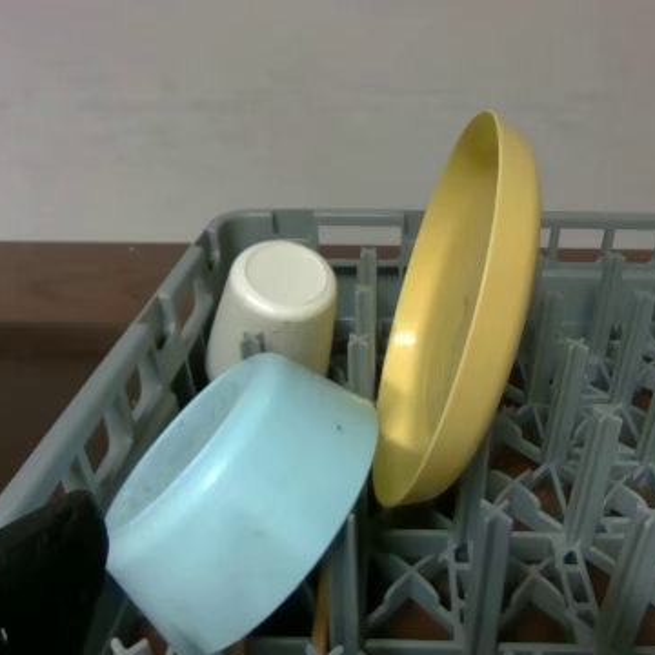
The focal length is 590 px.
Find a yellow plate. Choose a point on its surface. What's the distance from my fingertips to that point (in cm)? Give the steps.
Where the fingertips would meet: pixel (382, 541), depth ~ 9.5 cm
Yellow plate: pixel (444, 426), depth ~ 20.4 cm
Ahead = object depth - fingertip depth = 20.4 - 9.5 = 10.9 cm
Right of the fingertips ~ 2.1 cm
Down from the fingertips ~ 0.0 cm
Straight-line distance = sqrt(ahead**2 + right**2 + down**2) = sqrt(10.9**2 + 2.1**2 + 0.0**2) = 11.1 cm
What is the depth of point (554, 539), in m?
0.278
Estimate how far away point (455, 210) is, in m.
0.336
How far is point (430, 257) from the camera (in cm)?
35.5
